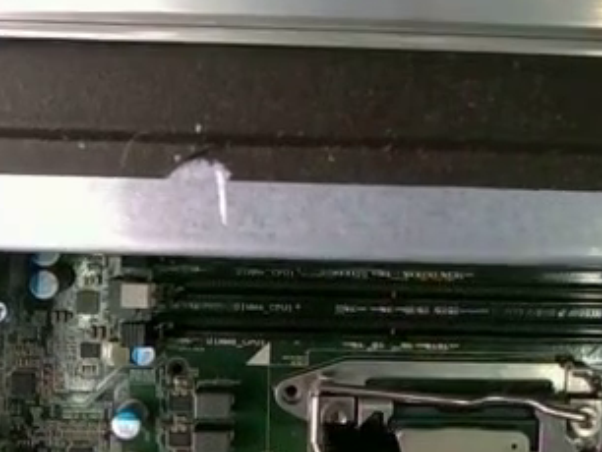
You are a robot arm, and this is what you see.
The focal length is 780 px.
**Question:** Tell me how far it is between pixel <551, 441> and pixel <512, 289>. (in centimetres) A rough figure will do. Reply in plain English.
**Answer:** 4 cm or so.

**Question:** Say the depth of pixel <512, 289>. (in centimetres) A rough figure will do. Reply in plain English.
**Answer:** It's 22 cm away.

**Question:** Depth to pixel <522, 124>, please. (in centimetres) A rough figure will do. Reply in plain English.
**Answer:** It's 7 cm away.

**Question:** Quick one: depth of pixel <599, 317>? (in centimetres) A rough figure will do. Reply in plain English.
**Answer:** I'd estimate 22 cm.

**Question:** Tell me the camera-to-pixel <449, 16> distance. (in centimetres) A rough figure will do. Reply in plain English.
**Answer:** Close to 23 cm.

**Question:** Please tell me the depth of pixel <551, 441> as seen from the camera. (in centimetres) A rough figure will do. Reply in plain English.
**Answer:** I'd say 22 cm.

